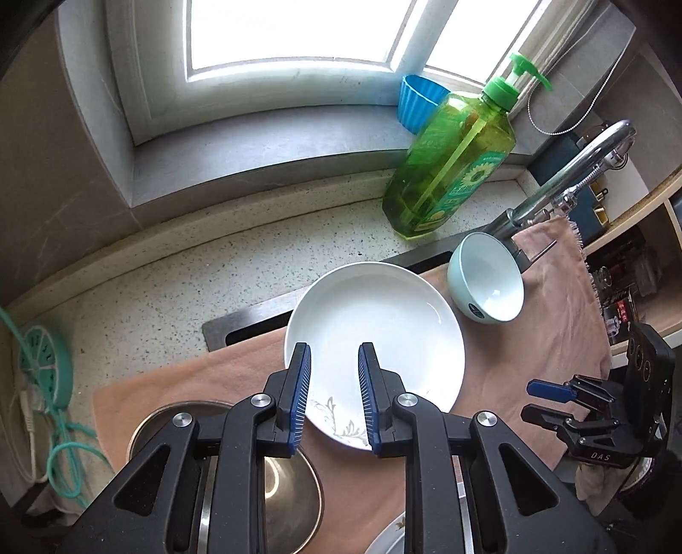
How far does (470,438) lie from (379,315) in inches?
8.25

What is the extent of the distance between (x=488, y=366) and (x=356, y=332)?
18.0cm

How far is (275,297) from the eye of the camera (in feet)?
0.94

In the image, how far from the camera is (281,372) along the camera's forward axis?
0.10 metres

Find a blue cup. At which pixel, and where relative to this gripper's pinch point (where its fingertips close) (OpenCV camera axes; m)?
(420, 102), offset (0.113, -0.277, 0.146)

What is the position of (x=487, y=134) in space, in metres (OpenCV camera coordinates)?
(0.144, -0.141, 0.190)

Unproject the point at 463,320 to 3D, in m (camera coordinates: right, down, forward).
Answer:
(0.156, 0.046, 0.293)

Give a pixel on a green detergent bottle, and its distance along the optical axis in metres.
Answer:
(448,166), 0.236 metres

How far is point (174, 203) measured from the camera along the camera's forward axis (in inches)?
8.83

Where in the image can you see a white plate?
[375,323]

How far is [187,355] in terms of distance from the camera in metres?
0.24

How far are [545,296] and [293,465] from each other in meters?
0.46

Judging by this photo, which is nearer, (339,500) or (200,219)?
(339,500)

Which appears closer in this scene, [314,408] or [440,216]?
[314,408]

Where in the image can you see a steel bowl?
(294, 489)

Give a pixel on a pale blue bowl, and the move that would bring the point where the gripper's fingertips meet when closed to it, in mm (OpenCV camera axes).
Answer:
(486, 283), offset (190, -35, 163)

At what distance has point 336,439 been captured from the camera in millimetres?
185

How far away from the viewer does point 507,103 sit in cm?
16.8

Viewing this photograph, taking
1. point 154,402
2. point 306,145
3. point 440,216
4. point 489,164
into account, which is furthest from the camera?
point 440,216

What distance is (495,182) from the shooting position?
1.625ft

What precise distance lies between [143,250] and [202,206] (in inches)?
3.45

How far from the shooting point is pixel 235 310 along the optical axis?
0.27 meters
